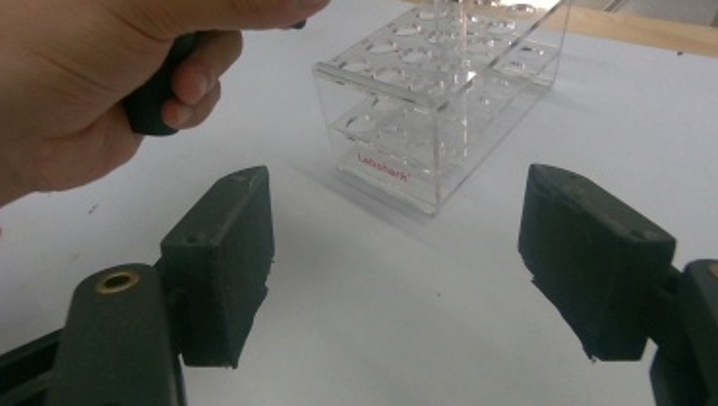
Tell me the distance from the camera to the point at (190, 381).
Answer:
7.5 inches
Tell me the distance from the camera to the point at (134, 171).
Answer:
12.0 inches
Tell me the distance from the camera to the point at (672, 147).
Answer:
9.8 inches
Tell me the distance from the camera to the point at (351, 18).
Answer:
17.5 inches
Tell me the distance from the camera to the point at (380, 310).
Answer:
8.0 inches
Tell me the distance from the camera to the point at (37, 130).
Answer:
5.5 inches
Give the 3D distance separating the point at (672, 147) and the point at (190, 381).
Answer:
11.6 inches
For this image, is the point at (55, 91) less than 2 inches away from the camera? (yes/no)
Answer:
No
